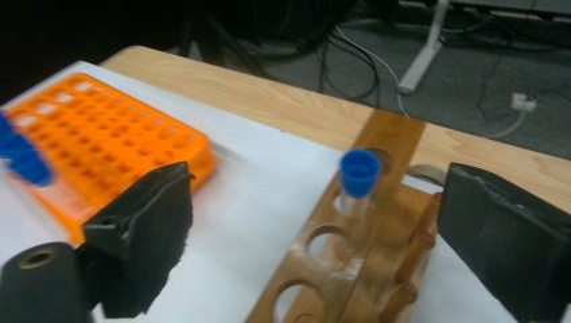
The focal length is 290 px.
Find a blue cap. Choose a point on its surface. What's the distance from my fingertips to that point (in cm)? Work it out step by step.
Where the fingertips would meet: pixel (308, 178), depth ≈ 11.2 cm
Blue cap: pixel (361, 164), depth ≈ 12.2 cm
Forward = object depth − fingertip depth = 12.2 − 11.2 = 1.0 cm
Right of the fingertips ≈ 2.3 cm
Down from the fingertips ≈ -0.5 cm
Straight-line distance = √(forward² + right² + down²) = √(1.0² + 2.3² + (-0.5)²) = 2.6 cm
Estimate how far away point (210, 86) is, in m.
0.427
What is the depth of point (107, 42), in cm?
112.1
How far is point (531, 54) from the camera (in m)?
1.364
